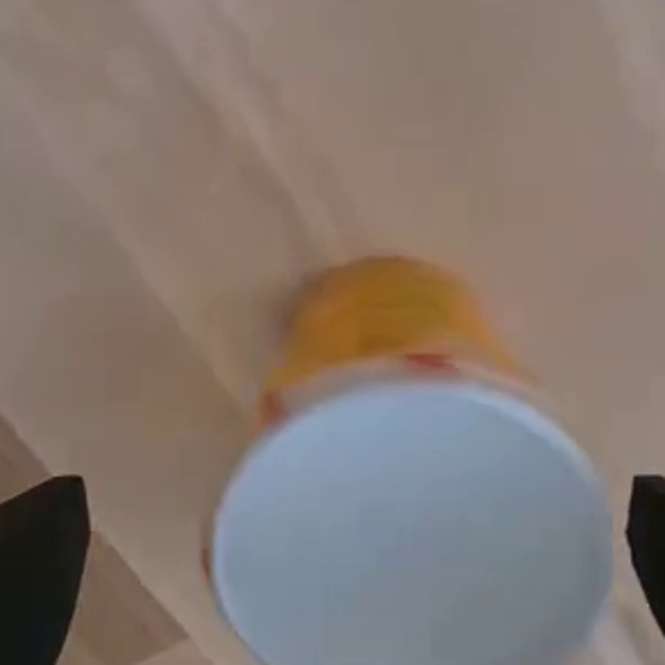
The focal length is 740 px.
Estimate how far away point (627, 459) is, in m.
0.15
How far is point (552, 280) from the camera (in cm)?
14.0
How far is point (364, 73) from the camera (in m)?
0.13
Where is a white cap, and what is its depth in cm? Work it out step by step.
Pixel: (414, 554)
Edge pixels: (214, 546), (609, 546)
Span in the image = 609 - 214 = 395 px
Physical span ≈ 4.6 cm
Distance = focal length · physical span / span in the image = 740 · 4.6 / 395 = 8.6 cm
